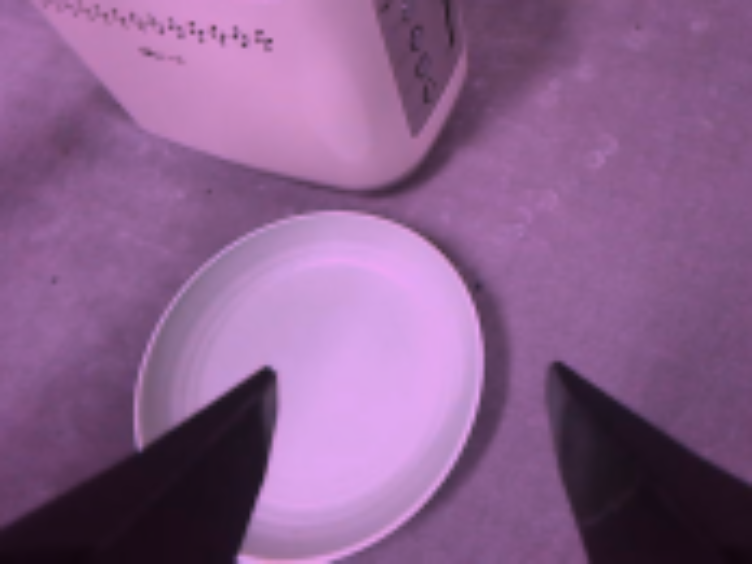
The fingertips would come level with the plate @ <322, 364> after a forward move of 206 millimetres.
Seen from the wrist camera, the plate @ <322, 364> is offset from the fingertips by 54 millimetres to the left.
